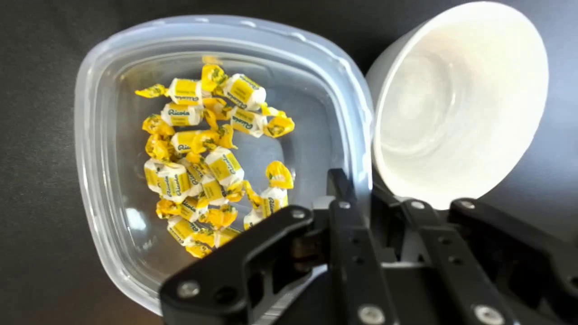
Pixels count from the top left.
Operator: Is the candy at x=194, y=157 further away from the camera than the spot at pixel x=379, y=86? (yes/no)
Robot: No.
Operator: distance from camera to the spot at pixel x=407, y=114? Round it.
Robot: 0.33 m.
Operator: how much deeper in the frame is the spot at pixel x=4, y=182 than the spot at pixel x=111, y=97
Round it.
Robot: 0.06 m.
